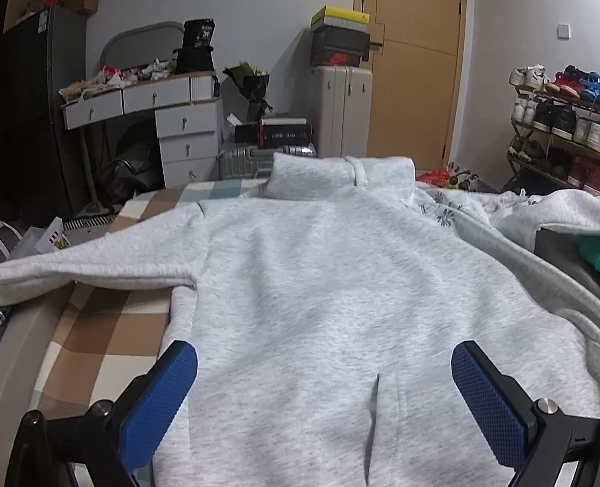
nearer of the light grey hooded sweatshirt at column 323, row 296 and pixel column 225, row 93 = The light grey hooded sweatshirt at column 323, row 296
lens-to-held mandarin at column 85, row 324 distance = Not in the image
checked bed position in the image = column 95, row 330
